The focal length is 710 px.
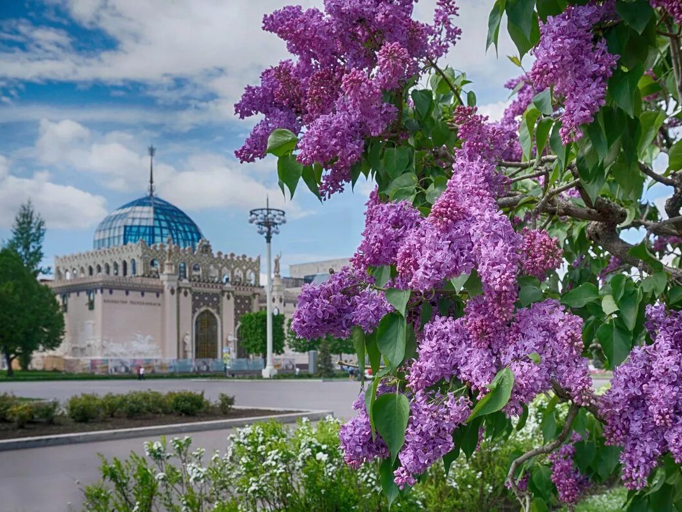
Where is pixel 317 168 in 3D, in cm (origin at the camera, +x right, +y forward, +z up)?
(-7, 204, 25)

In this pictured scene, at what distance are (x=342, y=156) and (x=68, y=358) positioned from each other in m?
47.6

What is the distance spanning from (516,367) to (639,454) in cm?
47

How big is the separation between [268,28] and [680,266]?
10.4 ft

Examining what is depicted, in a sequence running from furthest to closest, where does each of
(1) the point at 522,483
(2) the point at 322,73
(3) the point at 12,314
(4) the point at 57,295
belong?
(4) the point at 57,295 > (3) the point at 12,314 > (1) the point at 522,483 > (2) the point at 322,73

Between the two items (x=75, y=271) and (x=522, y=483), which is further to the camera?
(x=75, y=271)

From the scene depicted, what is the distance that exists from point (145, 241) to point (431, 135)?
5226 cm

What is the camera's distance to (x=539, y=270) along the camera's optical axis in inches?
69.1

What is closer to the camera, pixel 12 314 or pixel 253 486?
pixel 253 486

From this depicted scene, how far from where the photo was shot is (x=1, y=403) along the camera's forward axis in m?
13.1

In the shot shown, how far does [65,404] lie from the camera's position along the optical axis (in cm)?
1499

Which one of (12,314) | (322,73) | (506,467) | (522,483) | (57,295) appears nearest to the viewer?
(322,73)

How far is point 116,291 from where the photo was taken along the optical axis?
46235 millimetres

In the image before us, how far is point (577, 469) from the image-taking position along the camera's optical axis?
12.2 feet

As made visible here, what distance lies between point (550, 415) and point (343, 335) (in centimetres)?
156

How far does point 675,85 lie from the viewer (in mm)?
3103

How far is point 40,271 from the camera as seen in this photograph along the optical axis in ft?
162

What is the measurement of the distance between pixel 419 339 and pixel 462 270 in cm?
40

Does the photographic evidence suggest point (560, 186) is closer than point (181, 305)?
Yes

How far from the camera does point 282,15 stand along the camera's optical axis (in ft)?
7.43

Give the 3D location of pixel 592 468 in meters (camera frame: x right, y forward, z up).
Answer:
(1.22, 3.44, -1.03)

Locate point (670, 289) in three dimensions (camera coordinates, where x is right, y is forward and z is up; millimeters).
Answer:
(981, 2115, -99)

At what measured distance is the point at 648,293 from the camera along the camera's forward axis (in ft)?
6.15
